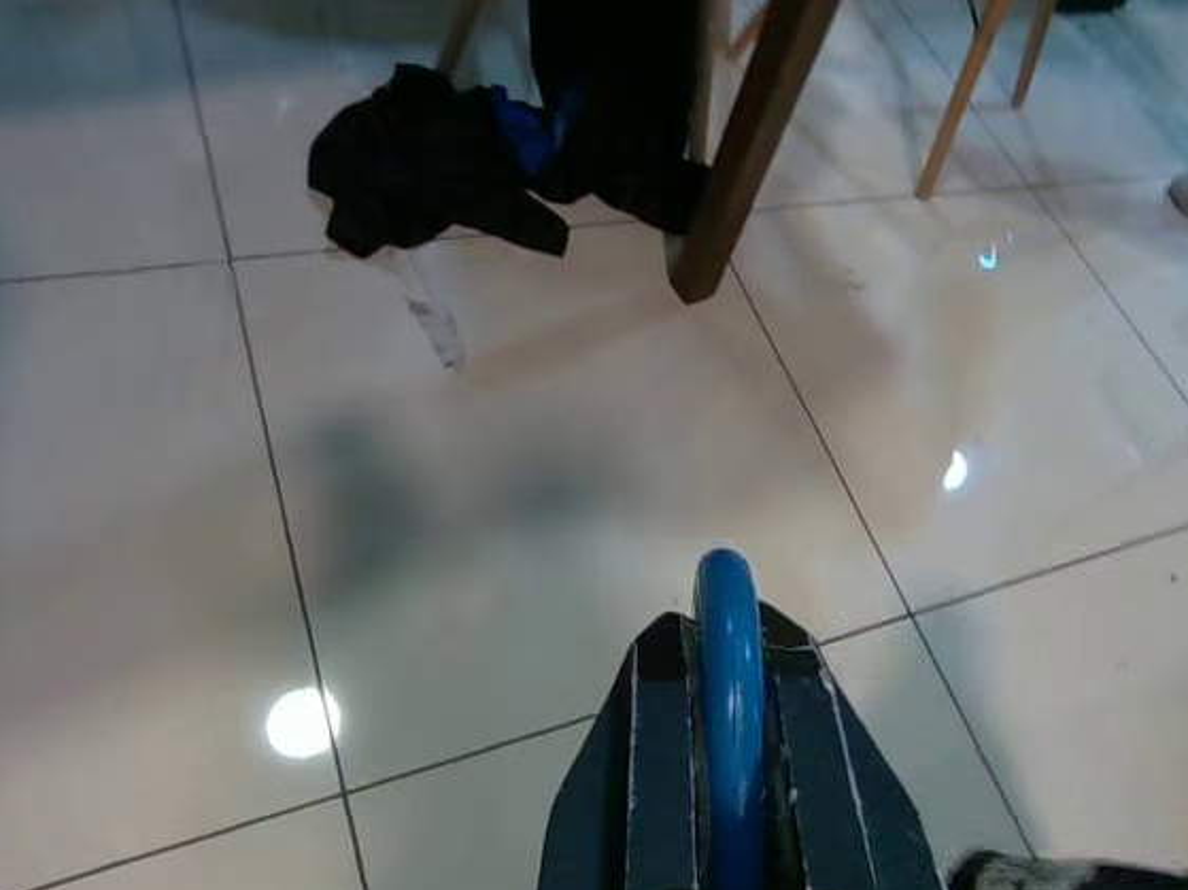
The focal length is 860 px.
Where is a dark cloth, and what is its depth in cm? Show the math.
Position in the image: (415, 160)
Endpoints: (308, 161), (515, 158)
Span in pixels = sqrt((515 - 308)**2 + (161 - 158)**2) = 207 px
True span ~ 23.2 cm
Depth = focal length * true span / span in pixels = 860 * 23.2 / 207 = 96.4 cm
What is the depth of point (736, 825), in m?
0.074
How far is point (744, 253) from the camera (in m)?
1.079
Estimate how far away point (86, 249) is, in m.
0.876
